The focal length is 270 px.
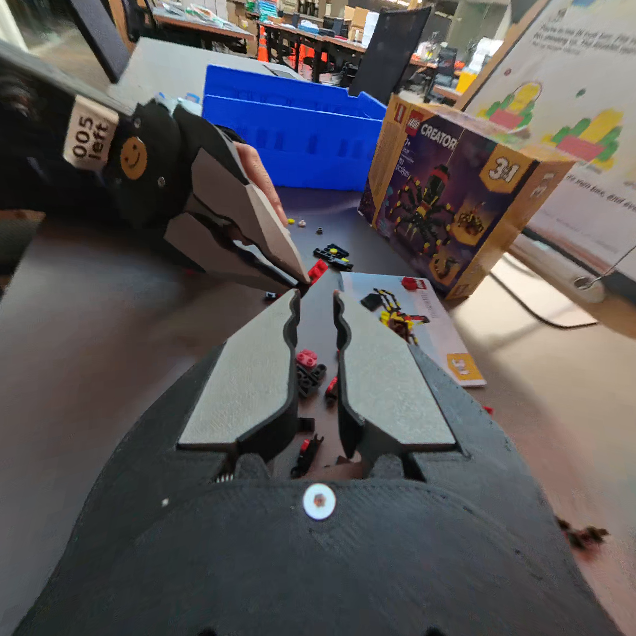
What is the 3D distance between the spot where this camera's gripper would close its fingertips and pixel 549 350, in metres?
0.259

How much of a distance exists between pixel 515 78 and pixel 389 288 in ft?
0.893

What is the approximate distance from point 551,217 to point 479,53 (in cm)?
566.4

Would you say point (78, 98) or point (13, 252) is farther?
point (13, 252)

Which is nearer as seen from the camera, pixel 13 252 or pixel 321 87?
pixel 13 252

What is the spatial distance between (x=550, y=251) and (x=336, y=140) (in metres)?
0.297

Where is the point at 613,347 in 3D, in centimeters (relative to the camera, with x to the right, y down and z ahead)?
(31.3, 3.1, 28.3)

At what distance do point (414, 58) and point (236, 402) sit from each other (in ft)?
17.857

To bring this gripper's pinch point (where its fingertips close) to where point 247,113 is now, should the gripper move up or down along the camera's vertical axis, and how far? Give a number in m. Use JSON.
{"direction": "up", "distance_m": 0.237}

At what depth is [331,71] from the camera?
4029mm

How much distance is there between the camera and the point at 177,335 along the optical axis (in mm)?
209

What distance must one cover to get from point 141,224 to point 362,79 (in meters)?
1.756

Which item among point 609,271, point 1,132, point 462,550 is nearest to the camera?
point 462,550

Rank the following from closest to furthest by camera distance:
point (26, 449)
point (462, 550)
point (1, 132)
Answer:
point (462, 550) → point (1, 132) → point (26, 449)

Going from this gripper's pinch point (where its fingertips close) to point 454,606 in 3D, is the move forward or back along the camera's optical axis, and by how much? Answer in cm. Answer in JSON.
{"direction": "back", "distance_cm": 11.4}

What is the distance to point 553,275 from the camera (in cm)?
24.2

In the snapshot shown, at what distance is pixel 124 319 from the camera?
0.691ft

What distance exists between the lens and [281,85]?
472 millimetres

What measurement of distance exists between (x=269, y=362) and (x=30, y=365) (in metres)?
0.195

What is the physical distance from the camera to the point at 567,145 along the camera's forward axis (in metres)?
0.254

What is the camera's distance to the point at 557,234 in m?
0.247

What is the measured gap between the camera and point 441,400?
7.5cm

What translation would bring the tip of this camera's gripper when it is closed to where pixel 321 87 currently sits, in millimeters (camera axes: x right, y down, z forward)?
(7, -408, 336)

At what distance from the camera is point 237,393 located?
0.076 meters

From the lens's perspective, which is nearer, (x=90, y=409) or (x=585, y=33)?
(x=90, y=409)

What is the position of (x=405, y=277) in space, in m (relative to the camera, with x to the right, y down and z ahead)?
(0.101, -0.047, 0.309)

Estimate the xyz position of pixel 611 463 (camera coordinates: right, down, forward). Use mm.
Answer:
(212, 105, 193)
